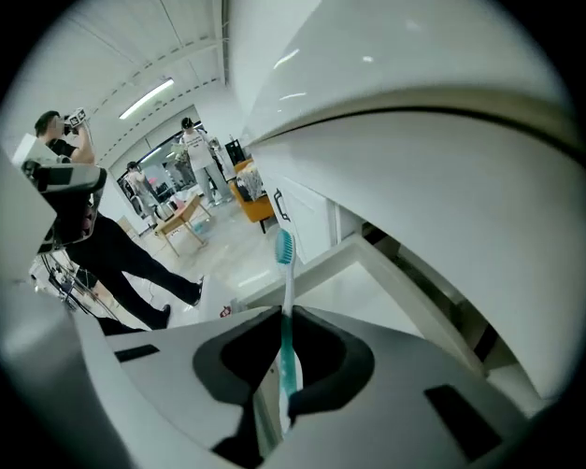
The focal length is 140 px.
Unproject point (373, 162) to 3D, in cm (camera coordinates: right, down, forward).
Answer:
(6.0, -5.4, 9.1)

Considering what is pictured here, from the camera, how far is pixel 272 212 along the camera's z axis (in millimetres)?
1290

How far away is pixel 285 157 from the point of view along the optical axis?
0.838ft

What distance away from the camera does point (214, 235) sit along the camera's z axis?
5.549ft

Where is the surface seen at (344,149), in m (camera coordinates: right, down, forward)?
(0.045, -0.075, 0.110)

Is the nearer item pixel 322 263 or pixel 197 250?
pixel 322 263

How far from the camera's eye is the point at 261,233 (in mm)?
1395

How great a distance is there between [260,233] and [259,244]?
16.7cm

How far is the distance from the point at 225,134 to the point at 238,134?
0.355 m

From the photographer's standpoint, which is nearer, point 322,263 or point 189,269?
point 322,263

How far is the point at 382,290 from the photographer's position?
19.6 cm

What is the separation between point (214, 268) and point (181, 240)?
1.379 metres

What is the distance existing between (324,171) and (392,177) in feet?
0.297

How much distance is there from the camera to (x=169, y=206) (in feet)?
4.608

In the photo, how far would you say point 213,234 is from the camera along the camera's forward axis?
1.722 m

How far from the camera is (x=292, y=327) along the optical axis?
9.9cm

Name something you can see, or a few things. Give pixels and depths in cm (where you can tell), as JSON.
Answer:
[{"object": "open white drawer", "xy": [367, 281], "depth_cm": 21.7}, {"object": "slim teal-and-white plastic toothbrush", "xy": [286, 277]}]

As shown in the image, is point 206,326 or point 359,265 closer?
point 206,326
